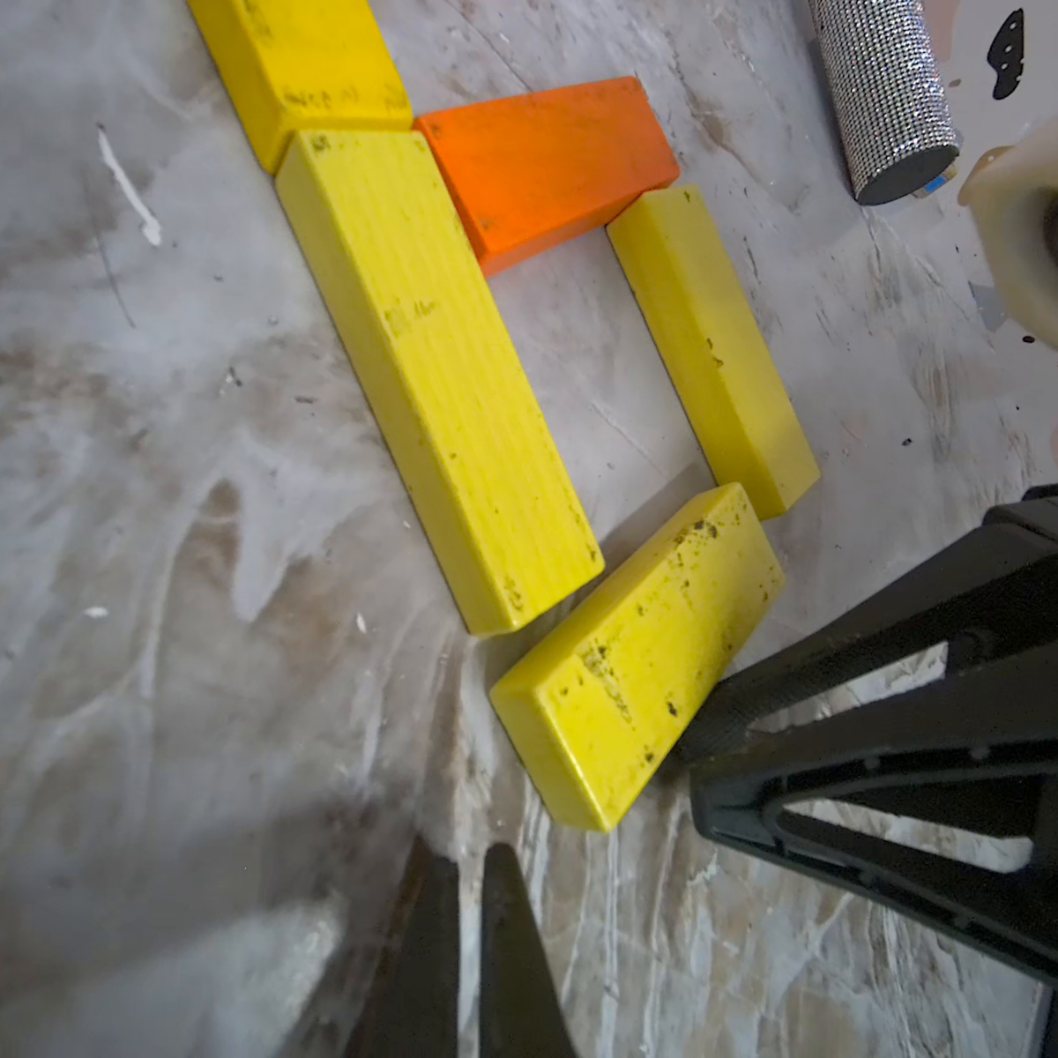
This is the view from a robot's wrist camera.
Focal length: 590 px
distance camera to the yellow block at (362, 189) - 10 cm
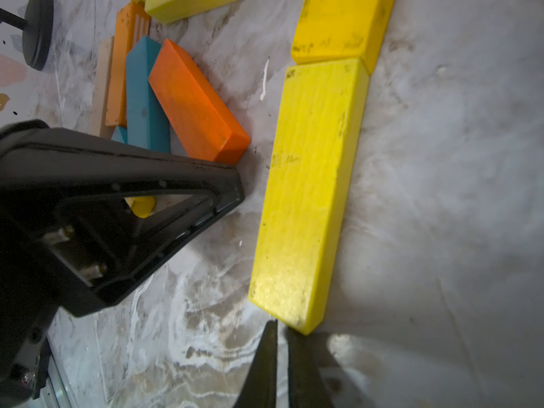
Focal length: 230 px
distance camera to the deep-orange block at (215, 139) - 11 cm
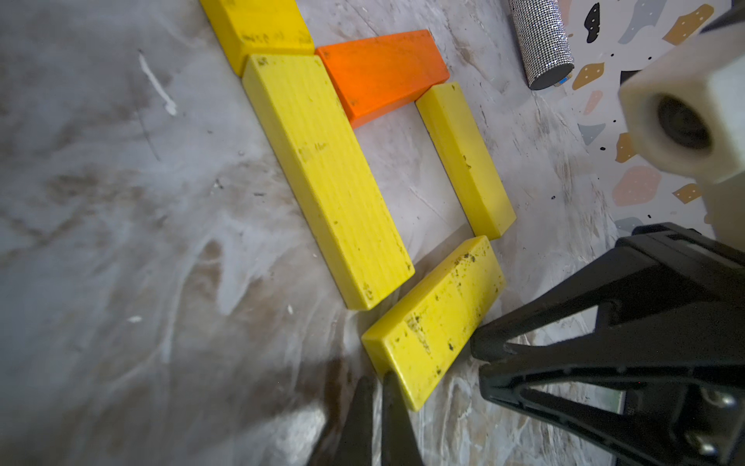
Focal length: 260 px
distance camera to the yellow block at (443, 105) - 14 cm
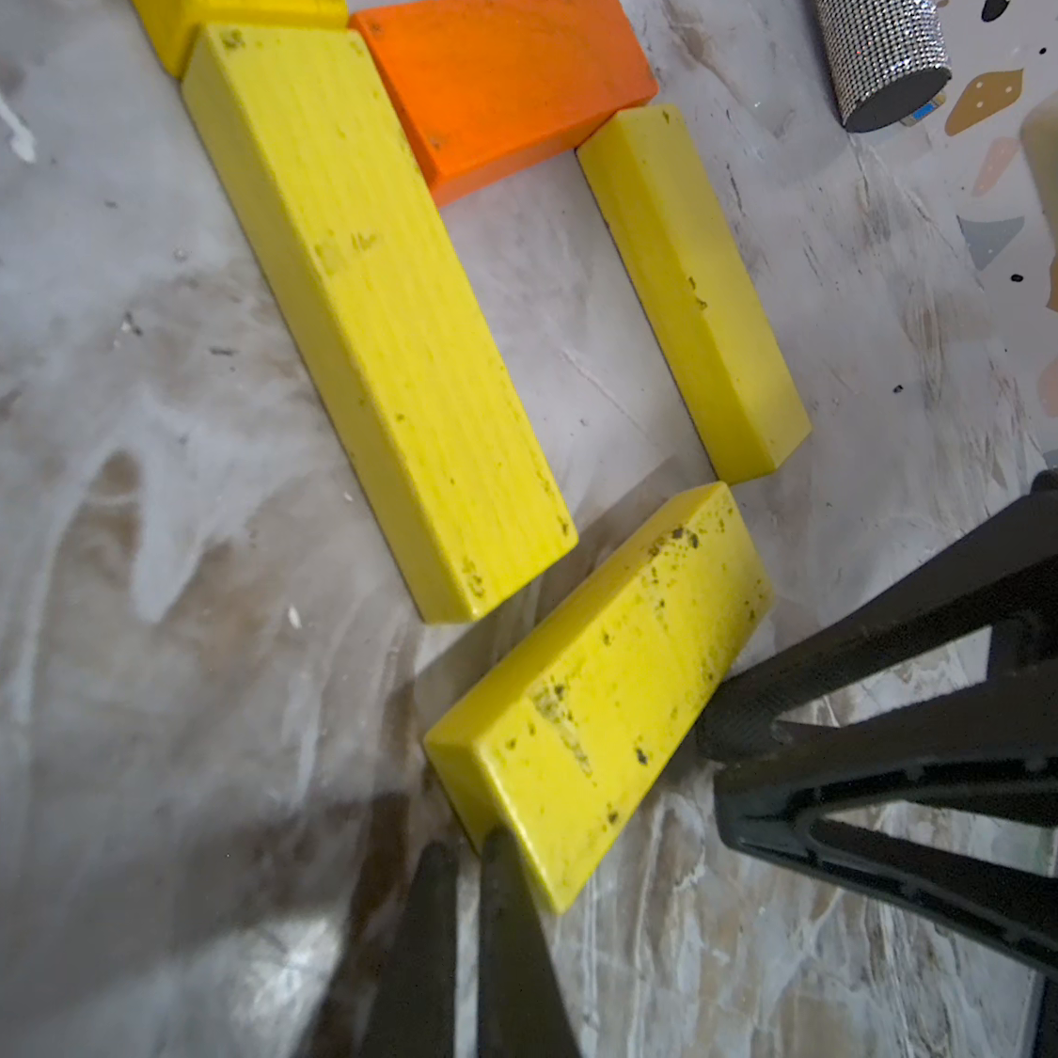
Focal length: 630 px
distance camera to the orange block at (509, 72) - 12 cm
